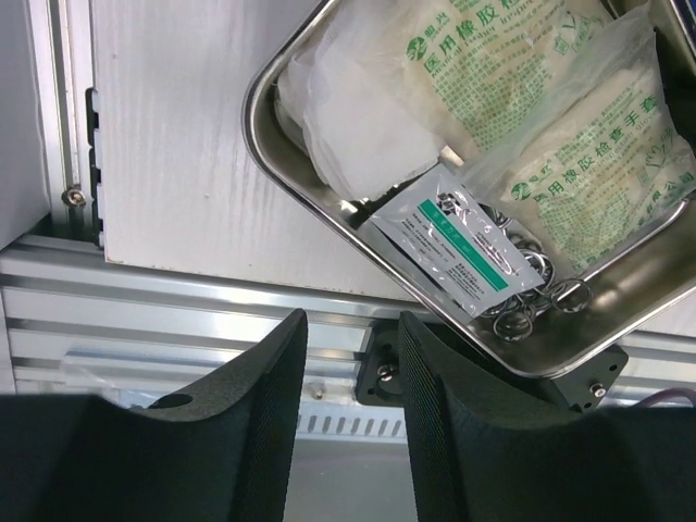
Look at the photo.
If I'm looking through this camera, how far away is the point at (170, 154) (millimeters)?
I'd say 210 millimeters.

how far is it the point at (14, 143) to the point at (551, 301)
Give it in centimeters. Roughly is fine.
Best guess: 32 centimeters.

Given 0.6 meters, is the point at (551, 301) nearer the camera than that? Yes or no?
yes

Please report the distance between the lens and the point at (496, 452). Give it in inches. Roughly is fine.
Maybe 2 inches.

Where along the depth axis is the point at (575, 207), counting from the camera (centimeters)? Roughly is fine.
About 21 centimeters from the camera.

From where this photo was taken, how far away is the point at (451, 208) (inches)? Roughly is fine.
Maybe 8 inches.

